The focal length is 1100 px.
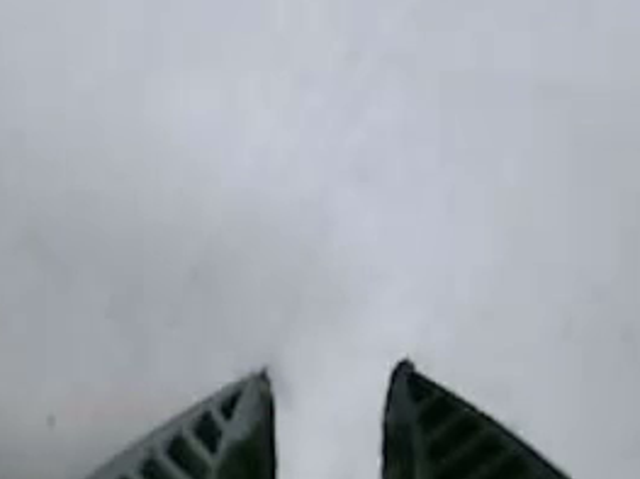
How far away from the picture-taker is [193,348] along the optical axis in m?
0.16

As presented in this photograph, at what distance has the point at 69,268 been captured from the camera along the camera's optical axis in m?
0.16

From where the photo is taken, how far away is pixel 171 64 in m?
0.17

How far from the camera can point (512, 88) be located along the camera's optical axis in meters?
0.18

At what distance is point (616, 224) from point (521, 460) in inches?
3.03

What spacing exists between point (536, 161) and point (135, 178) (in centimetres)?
6.4

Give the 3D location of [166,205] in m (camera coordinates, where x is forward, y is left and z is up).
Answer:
(0.166, 0.023, 0.005)

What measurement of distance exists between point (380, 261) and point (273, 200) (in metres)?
0.02

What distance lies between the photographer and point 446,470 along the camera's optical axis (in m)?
0.11

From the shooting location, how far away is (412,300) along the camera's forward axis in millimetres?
167

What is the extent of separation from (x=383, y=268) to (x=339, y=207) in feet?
0.04

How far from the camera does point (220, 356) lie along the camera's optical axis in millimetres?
160

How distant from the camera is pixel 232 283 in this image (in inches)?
6.44

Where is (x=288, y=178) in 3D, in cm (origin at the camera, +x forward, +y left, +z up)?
(17.0, 0.5, 0.9)

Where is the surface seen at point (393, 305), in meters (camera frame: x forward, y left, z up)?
(0.167, -0.011, -0.010)

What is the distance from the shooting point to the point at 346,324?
0.17 metres

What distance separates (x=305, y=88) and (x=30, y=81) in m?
0.04
